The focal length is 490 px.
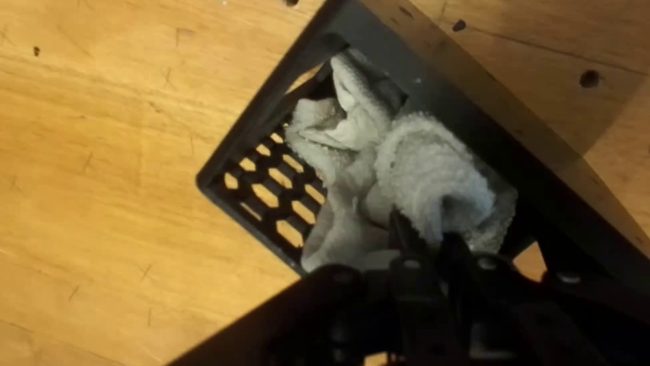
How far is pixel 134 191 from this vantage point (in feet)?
1.085

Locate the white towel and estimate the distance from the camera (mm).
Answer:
[431,168], 152 mm

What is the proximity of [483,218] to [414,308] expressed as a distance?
7.0 cm

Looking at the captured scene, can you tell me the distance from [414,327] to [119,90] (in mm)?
270

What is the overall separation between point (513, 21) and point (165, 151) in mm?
217

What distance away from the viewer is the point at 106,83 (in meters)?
0.306

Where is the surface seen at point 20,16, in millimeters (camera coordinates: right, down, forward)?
(-187, -102, 303)

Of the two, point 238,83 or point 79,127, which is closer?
point 238,83

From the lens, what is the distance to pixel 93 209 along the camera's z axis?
34.4cm

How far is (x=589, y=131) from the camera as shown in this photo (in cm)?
25.2

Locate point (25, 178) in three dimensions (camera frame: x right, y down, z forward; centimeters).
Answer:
(-21.0, -0.3, 34.8)

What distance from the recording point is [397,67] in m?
0.145

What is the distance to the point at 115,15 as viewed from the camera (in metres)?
0.289

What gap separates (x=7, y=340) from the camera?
0.413 meters

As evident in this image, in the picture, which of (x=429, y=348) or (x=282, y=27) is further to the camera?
(x=282, y=27)

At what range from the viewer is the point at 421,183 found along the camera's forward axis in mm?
152

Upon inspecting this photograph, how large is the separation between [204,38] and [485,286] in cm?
22.3

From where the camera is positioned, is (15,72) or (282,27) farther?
(15,72)
